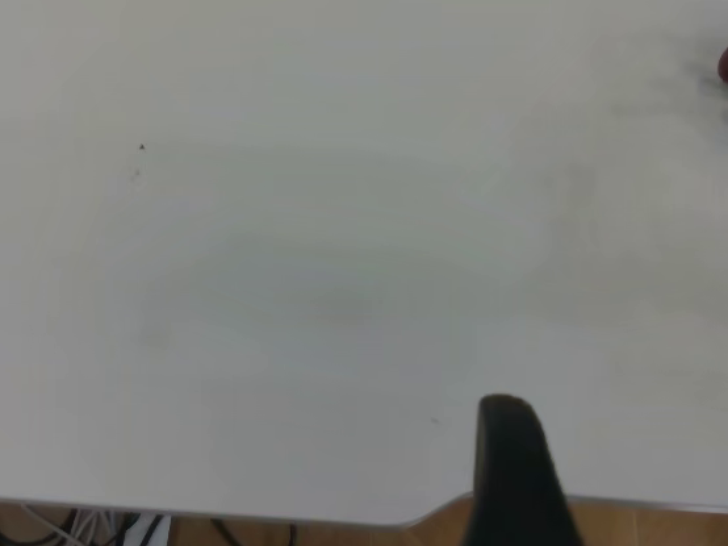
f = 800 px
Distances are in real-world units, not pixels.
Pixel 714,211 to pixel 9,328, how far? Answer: About 44.6 centimetres apart.
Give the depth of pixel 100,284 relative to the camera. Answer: Somewhere near 48.2 centimetres.
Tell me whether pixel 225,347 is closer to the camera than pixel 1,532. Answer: yes
